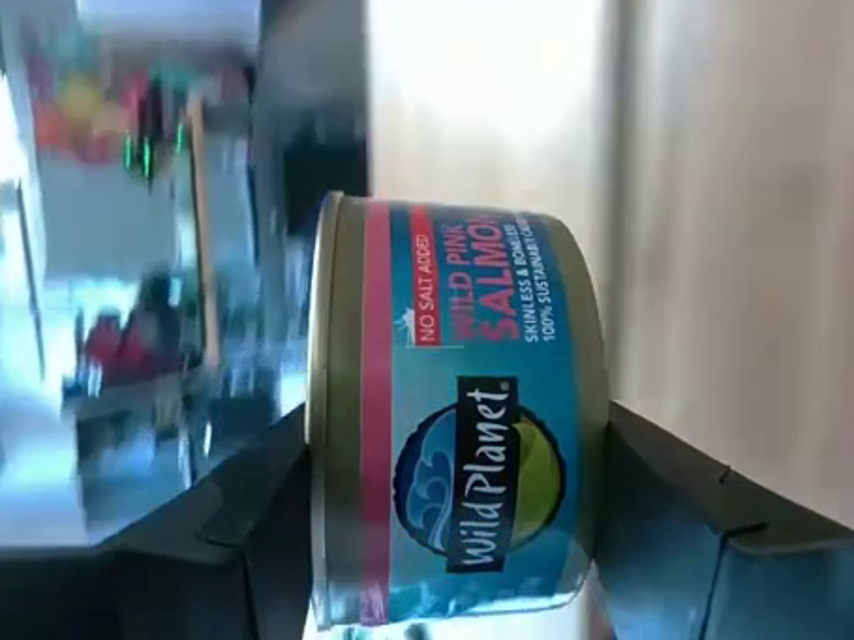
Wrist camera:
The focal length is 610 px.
Query: The can at (457, 400) — real length?
Result: 6.9 centimeters
Query: Would a ruler show the can at (457, 400) as wider than 3.5 centimeters?
Result: yes
